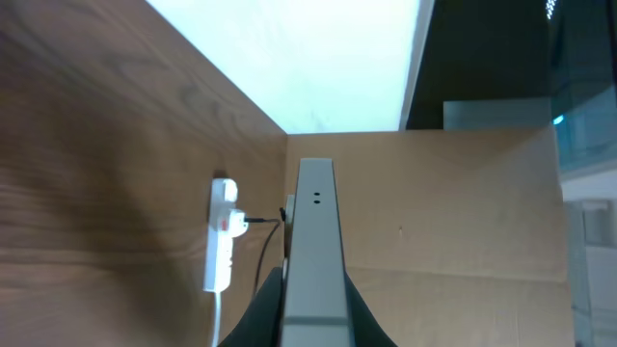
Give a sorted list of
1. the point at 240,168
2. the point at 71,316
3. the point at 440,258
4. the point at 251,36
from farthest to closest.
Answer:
the point at 440,258, the point at 240,168, the point at 251,36, the point at 71,316

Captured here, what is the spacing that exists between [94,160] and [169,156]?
0.128m

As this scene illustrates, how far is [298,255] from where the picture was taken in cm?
8.3

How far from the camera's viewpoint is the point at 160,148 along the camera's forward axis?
0.452m

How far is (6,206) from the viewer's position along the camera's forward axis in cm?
26.3

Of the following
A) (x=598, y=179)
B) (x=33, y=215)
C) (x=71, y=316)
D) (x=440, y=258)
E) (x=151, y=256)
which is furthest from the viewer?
(x=598, y=179)

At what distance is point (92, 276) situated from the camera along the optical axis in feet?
1.130

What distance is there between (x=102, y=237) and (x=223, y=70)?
389mm

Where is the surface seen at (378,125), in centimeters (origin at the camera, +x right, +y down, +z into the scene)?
(19.8, -14.1, 92.0)

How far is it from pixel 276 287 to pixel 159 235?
0.435 meters

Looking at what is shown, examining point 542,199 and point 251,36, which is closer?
point 251,36

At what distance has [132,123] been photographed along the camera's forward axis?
0.400m

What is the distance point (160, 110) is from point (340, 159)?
2.025ft

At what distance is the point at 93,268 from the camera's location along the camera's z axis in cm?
34.6

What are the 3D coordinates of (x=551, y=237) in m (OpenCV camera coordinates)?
(0.616, 0.163, 0.792)

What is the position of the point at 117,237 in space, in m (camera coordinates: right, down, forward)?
(-0.235, 0.078, 0.378)

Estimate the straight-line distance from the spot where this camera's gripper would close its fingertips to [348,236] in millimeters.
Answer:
860

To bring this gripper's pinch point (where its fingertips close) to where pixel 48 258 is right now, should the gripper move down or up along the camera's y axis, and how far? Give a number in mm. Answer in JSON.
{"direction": "down", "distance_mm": 48}

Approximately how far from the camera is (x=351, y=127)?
37.12 inches

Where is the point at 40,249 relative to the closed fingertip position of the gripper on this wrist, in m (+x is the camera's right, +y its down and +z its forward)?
(-0.253, 0.037, 0.195)

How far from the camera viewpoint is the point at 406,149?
930 mm

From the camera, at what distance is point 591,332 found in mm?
2372

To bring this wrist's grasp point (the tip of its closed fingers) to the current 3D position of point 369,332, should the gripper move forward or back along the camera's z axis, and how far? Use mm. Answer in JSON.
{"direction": "back", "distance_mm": 36}

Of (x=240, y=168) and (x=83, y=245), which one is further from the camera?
(x=240, y=168)

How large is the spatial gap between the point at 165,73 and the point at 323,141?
23.90 inches

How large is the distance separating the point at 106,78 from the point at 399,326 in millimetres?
869

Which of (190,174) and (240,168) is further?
(240,168)
